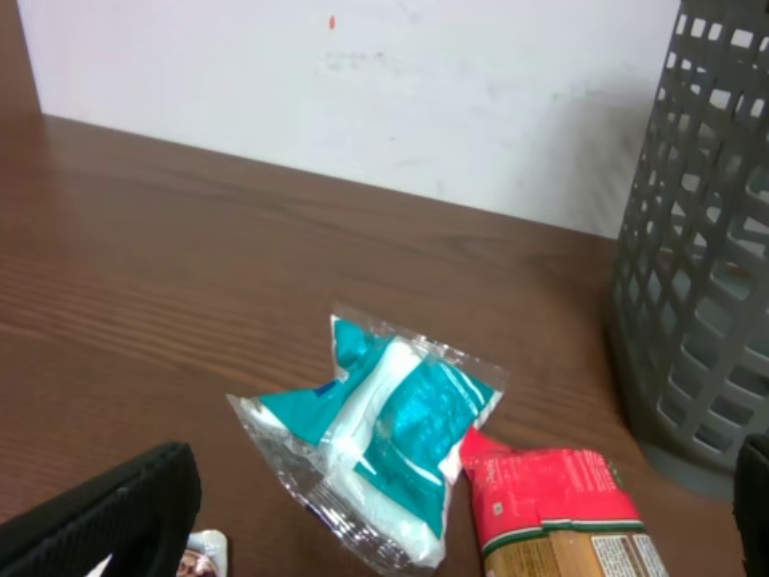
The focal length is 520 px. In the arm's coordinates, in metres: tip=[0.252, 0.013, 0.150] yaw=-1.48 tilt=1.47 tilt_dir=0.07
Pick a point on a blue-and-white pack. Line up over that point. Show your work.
Blue-and-white pack: pixel (356, 438)
Spot straight below the gripper: below the picture
Error right in the picture ~ -0.020 m
Error up in the picture ~ 0.094 m
Picture right, in the arm's axes = (cos(yaw), sin(yaw)) = (cos(-1.48), sin(-1.48)) = (0.091, -0.996)
Picture up, in the arm's axes = (-sin(yaw), cos(yaw)) = (0.996, 0.091)
Move = error right * picture right + error up * picture up = -0.020 * (0.091, -0.996) + 0.094 * (0.996, 0.091) = (0.092, 0.028) m
New position = tip + move = (0.252, 0.013) + (0.092, 0.028) = (0.344, 0.041) m
Length of the move = sqrt(0.092**2 + 0.028**2) = 0.096 m
Lined up before moving (within 0.02 m)? 0.096 >= 0.02, so no
